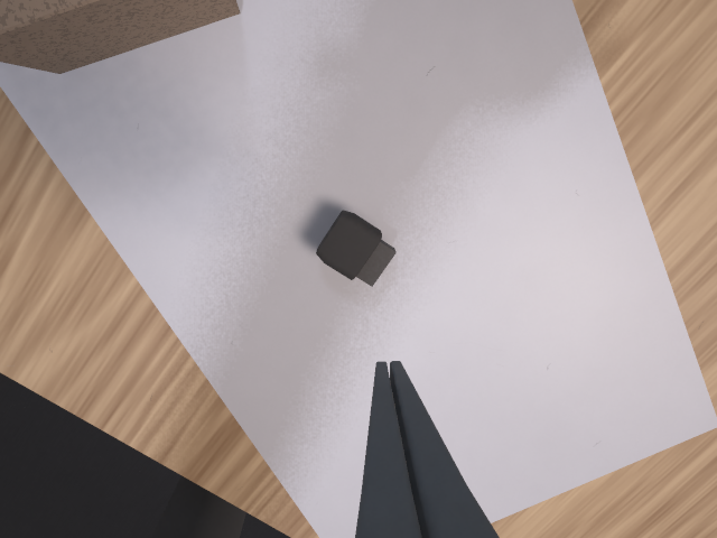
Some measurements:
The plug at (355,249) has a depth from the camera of 22.4 cm.
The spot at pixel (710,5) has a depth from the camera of 21.4 cm.
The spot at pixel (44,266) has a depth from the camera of 24.4 cm.
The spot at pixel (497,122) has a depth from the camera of 22.7 cm.
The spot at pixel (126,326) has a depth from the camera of 25.4 cm.
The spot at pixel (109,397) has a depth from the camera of 26.7 cm.
